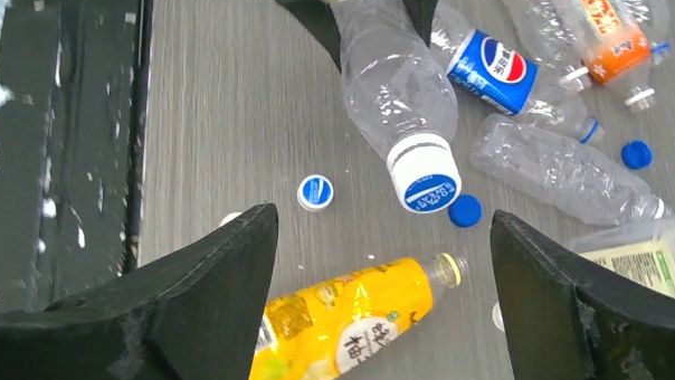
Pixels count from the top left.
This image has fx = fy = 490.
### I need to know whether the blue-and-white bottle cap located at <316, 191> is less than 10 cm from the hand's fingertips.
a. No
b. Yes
a. No

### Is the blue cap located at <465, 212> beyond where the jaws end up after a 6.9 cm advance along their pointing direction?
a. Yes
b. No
a. Yes

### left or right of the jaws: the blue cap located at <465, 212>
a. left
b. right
b. right

